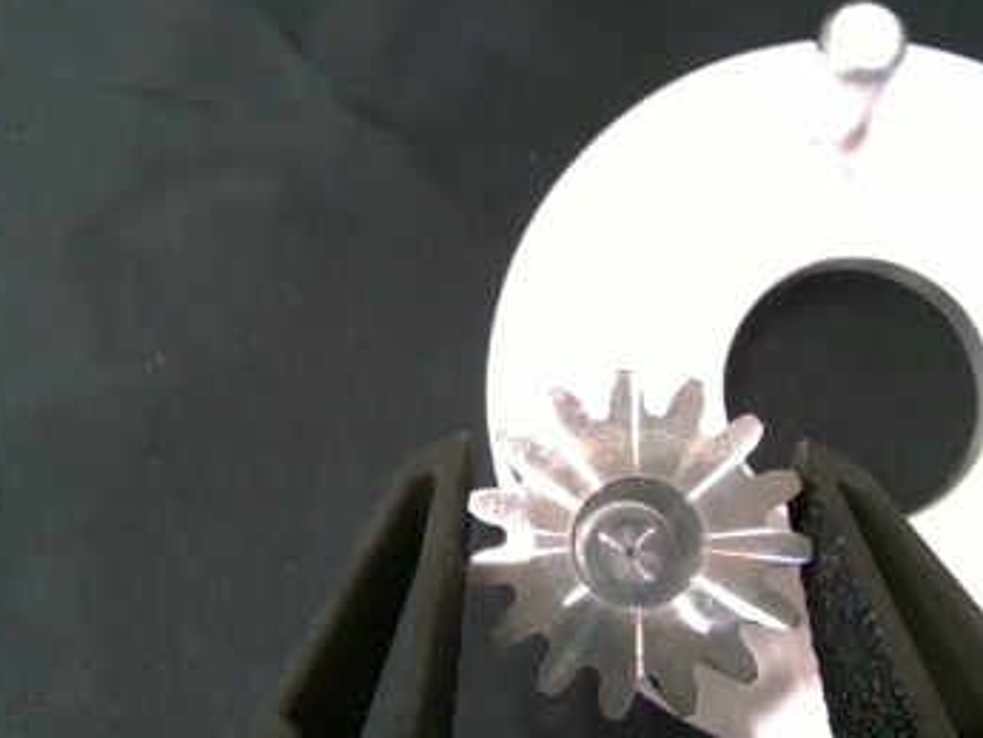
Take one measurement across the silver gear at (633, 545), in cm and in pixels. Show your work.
Physical size: about 3.7 cm
Endpoints: (500, 545), (807, 545)
Apparent size = 807 - 500 = 307 px
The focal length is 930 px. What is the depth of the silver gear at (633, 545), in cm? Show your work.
Distance from the camera = focal length * physical size / apparent size = 930 * 3.7 / 307 = 11.2 cm
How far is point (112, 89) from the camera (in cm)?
18.5
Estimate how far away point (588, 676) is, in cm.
17.3
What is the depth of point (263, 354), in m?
0.179
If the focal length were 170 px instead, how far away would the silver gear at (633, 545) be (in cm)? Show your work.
Distance from the camera = focal length * physical size / apparent size = 170 * 3.7 / 307 = 2.0 cm
